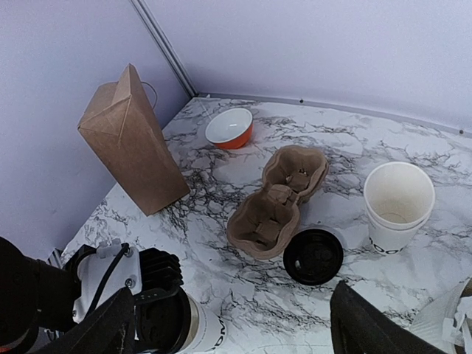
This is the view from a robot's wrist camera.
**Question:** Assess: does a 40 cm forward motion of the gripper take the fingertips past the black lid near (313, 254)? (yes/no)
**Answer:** yes

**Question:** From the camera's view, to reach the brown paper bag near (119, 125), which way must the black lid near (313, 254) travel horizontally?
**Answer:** left

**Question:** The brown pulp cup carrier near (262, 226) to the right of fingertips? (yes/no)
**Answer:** yes

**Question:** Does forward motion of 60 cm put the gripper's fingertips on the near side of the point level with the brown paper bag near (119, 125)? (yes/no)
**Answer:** no

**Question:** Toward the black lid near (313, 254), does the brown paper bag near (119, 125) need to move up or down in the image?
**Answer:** down

